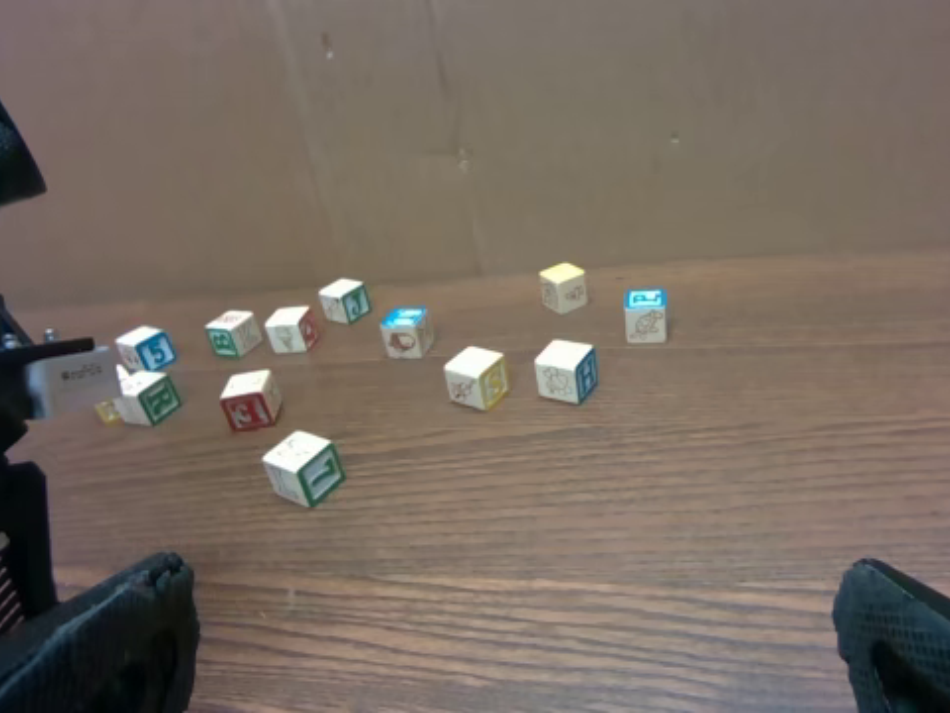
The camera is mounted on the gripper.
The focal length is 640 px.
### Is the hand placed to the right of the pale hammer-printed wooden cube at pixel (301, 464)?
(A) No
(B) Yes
(B)

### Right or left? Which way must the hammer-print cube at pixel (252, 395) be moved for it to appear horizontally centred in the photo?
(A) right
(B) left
(A)

